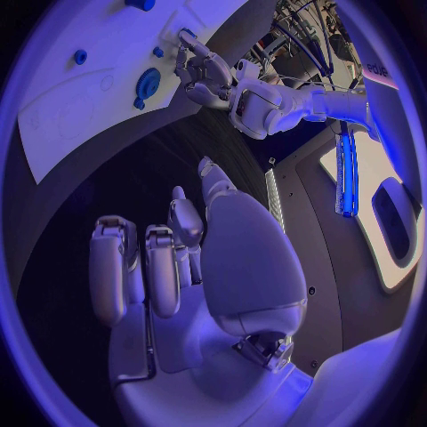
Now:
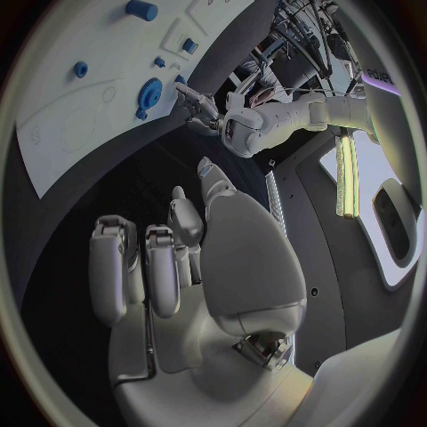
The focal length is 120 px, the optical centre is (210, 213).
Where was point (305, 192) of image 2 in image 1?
[305, 191]
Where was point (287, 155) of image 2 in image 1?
[287, 153]
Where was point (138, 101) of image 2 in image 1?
[136, 91]
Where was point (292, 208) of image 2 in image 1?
[291, 207]
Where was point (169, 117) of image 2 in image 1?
[167, 110]
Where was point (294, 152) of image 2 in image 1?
[294, 151]
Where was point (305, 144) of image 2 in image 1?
[305, 143]
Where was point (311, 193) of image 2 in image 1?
[311, 192]
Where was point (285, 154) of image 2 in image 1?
[285, 152]
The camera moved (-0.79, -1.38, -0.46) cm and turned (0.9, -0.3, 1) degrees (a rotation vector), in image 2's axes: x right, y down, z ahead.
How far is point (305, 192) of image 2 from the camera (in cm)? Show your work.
Same point in image 1: (305, 191)
Lens distortion: too large to triangulate
Depth by eye ≈ 150.3 cm
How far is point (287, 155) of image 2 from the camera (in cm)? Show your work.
Same point in image 1: (287, 153)
Lens distortion: too large to triangulate
Depth by eye ≈ 225.7 cm
